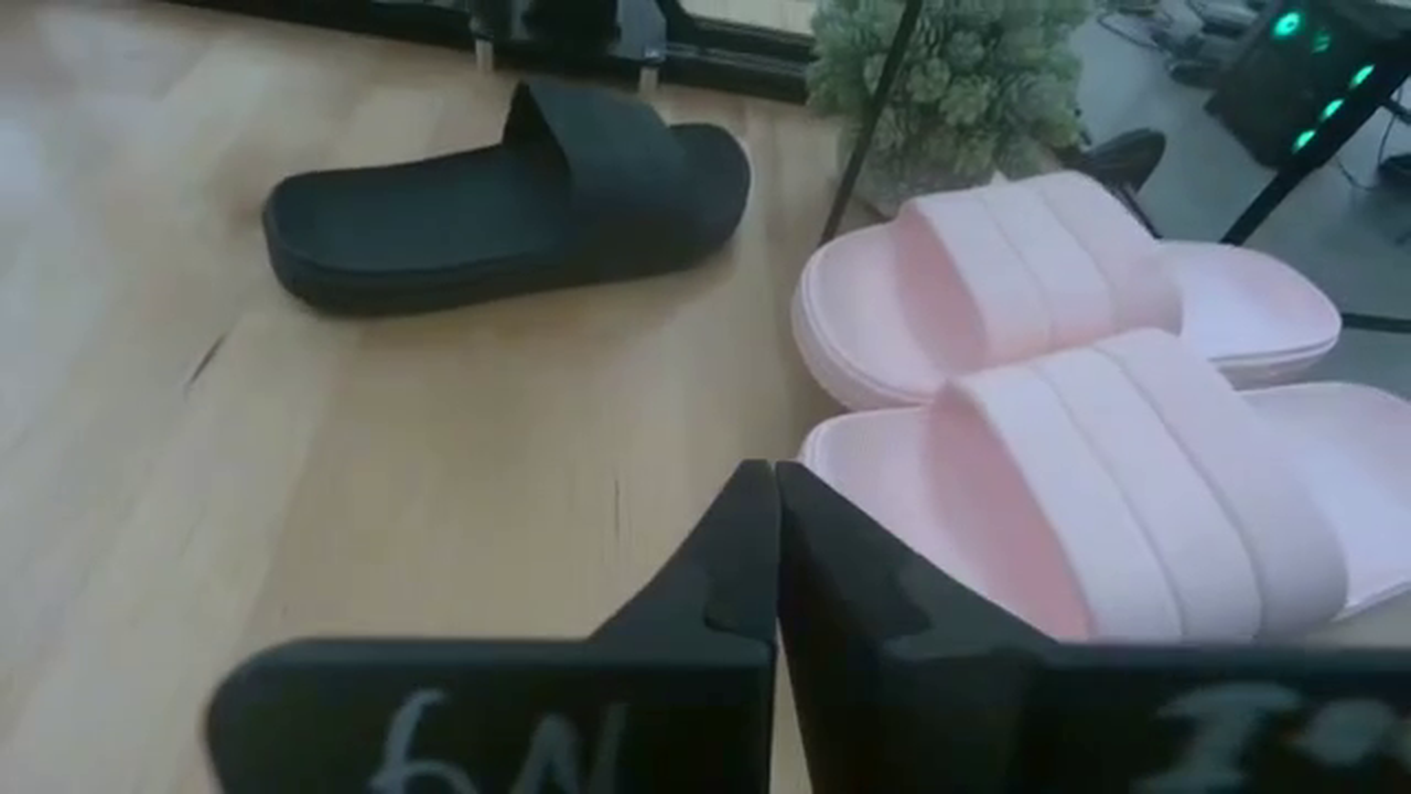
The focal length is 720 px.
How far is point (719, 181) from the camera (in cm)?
36.3
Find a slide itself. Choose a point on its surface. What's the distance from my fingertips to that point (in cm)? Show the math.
Where the fingertips would meet: at (775, 519), depth ≈ 10.9 cm
Slide itself: at (600, 199), depth ≈ 31.9 cm
Forward = object depth − fingertip depth = 31.9 − 10.9 = 21.0 cm
Right of the fingertips ≈ -5.7 cm
Down from the fingertips ≈ -10.6 cm
Total distance = √(forward² + right² + down²) = √(21.0² + (-5.7)² + (-10.6)²) = 24.2 cm
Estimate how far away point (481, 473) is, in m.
0.274
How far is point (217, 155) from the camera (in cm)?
36.6
